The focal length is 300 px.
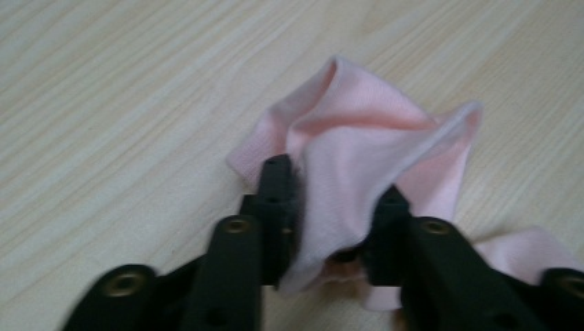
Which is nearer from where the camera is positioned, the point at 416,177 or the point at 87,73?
the point at 416,177

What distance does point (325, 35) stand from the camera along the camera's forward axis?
152 mm

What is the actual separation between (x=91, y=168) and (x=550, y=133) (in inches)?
8.25

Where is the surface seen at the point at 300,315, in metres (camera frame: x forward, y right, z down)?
(0.115, 0.003, 0.057)

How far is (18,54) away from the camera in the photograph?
146 mm

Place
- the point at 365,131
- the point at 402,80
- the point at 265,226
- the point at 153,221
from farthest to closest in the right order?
1. the point at 402,80
2. the point at 153,221
3. the point at 365,131
4. the point at 265,226

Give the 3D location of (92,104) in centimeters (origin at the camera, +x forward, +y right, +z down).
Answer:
(13.9, -9.3, -2.9)

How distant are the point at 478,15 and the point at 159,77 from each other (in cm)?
16.9

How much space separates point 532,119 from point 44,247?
22.2 cm

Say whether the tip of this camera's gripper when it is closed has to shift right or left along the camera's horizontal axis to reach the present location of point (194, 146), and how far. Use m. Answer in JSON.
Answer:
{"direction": "left", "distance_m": 0.053}

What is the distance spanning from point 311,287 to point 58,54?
16.2cm

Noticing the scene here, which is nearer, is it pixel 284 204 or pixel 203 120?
pixel 284 204

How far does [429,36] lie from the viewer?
0.153m

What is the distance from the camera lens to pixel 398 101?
110mm

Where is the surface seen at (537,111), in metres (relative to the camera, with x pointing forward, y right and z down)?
(0.142, 0.118, -0.026)

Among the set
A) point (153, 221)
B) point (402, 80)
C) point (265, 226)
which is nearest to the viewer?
point (265, 226)

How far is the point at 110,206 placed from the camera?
4.93 inches

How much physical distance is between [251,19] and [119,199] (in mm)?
108

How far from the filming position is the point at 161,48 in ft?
0.487

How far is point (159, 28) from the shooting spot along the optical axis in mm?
152

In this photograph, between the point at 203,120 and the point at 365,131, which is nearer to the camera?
the point at 365,131

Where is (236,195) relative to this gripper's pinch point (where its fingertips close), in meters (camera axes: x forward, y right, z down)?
(0.014, -0.033, 0.005)

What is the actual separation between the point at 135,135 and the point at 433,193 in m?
0.128

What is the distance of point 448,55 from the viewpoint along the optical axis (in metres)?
0.150

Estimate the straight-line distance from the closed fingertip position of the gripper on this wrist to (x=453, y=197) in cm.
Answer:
5.3

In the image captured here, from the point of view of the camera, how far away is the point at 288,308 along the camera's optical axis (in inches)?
4.53

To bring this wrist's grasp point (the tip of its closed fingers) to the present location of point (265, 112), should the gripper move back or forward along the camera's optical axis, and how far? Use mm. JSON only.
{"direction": "forward", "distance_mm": 22}
